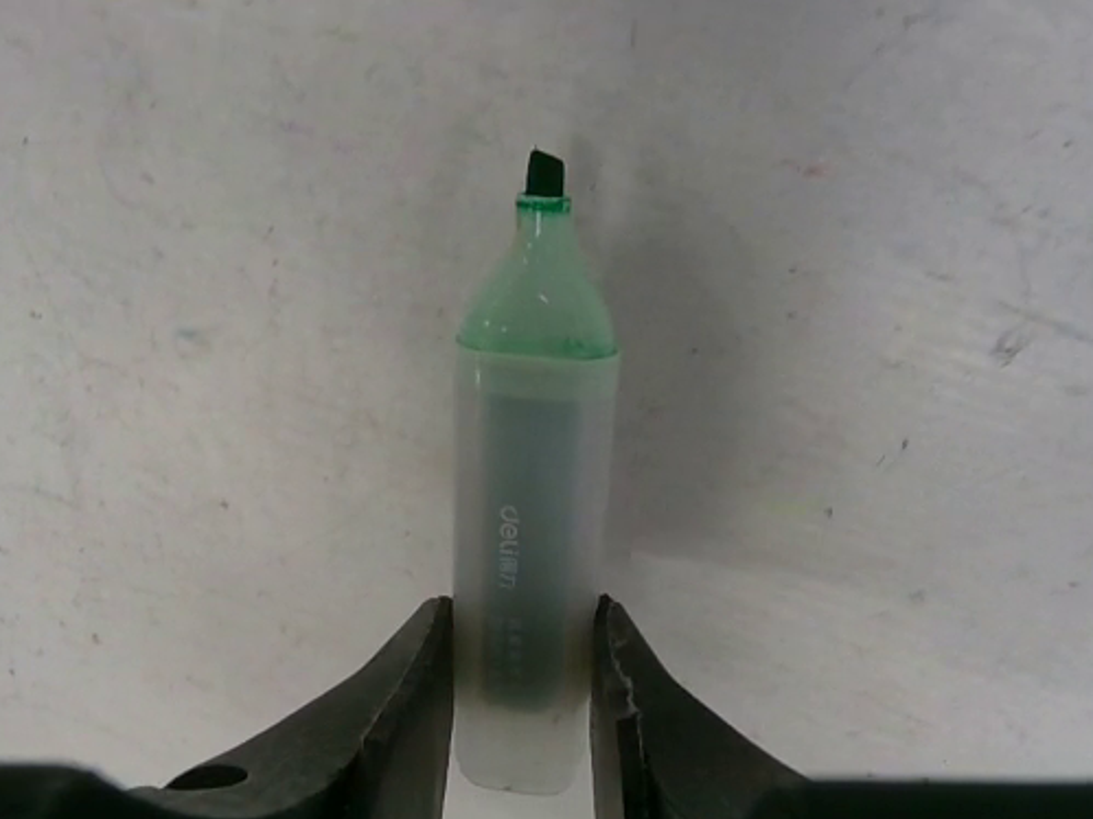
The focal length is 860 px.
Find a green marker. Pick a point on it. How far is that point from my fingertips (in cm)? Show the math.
Where the fingertips would meet: pixel (524, 623), depth ~ 14.9 cm
Green marker: pixel (539, 355), depth ~ 10.8 cm
Forward = object depth - fingertip depth = 10.8 - 14.9 = -4.1 cm
Right of the fingertips ~ 0.4 cm
Down from the fingertips ~ -3.8 cm
Straight-line distance = sqrt(forward**2 + right**2 + down**2) = sqrt((-4.1)**2 + 0.4**2 + (-3.8)**2) = 5.6 cm
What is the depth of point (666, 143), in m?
0.122
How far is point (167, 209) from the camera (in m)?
0.147
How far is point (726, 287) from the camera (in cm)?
13.1
